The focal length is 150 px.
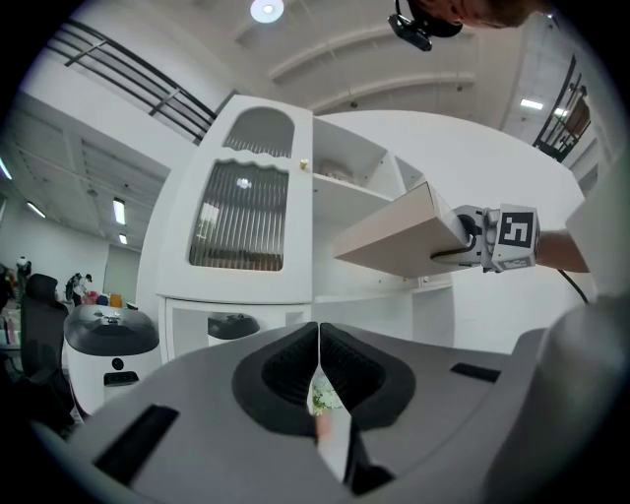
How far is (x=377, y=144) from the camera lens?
56.1 centimetres

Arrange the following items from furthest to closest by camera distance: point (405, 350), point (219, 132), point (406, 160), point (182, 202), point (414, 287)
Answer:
point (406, 160) → point (414, 287) → point (219, 132) → point (182, 202) → point (405, 350)

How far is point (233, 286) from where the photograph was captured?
0.237 metres

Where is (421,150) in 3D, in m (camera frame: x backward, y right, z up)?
(-0.892, 0.823, 0.783)

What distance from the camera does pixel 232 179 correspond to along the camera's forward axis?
284 mm

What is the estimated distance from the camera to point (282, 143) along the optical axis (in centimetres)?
35.2

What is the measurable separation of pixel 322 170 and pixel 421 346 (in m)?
0.705

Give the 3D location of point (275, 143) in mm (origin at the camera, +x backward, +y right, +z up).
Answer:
(-344, -112, 288)

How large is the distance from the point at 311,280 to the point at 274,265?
7.8 centimetres

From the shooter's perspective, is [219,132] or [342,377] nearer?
[342,377]

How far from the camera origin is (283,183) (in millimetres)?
323

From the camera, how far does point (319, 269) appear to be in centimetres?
57.9

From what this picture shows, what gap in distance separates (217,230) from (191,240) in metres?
0.052

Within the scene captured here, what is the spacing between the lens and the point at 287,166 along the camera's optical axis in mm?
336

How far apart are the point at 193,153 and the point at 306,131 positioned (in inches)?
70.52

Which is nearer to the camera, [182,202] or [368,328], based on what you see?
[182,202]

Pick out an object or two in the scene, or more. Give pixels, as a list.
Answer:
- box (394,241)

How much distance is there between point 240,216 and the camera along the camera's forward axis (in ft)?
0.901
